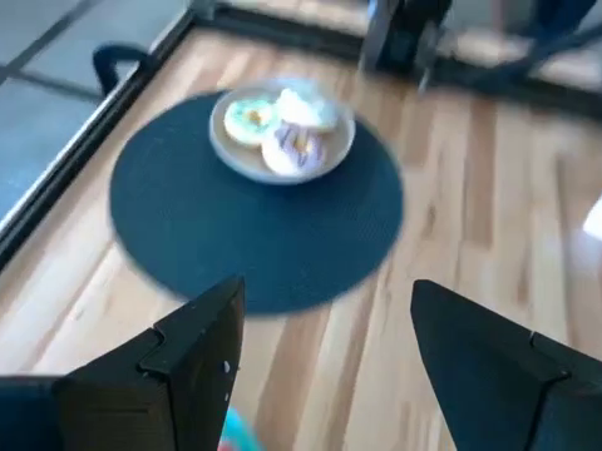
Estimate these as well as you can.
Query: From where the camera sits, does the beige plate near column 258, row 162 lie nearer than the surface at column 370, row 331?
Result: no
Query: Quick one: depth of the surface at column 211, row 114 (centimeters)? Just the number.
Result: 61.0
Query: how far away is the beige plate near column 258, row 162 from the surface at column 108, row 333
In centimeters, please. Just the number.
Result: 27.1
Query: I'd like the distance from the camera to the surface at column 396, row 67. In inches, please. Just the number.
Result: 27.6
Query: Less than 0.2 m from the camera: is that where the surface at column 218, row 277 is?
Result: no
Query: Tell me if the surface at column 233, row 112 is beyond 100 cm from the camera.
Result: no
